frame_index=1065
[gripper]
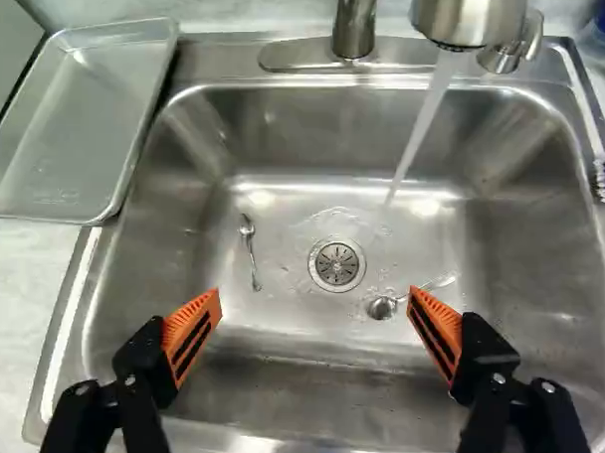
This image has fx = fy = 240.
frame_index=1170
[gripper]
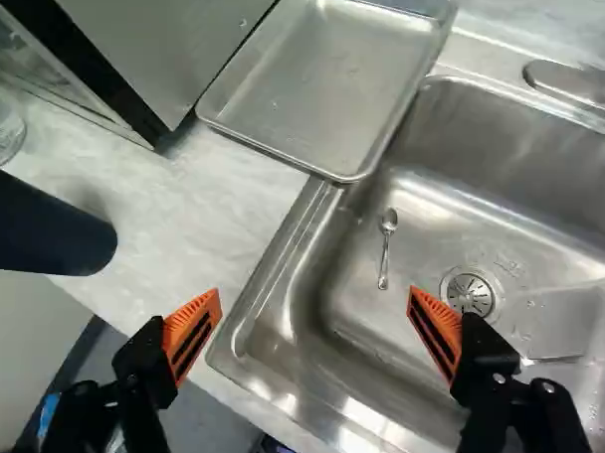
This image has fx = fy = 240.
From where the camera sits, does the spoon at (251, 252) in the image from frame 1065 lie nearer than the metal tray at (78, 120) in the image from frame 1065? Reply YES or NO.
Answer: NO
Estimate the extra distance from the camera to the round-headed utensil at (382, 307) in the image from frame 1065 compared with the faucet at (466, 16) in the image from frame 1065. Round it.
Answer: About 0.30 m
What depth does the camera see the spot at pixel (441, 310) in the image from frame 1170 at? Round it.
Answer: About 0.14 m
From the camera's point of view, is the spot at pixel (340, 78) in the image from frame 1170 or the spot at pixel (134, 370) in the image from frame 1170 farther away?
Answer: The spot at pixel (340, 78) in the image from frame 1170
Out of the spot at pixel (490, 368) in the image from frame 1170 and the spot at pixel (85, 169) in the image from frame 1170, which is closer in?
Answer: The spot at pixel (490, 368) in the image from frame 1170
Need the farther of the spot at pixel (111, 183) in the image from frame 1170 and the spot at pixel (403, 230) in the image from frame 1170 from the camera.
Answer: The spot at pixel (403, 230) in the image from frame 1170
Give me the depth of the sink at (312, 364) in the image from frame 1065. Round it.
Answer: About 0.38 m
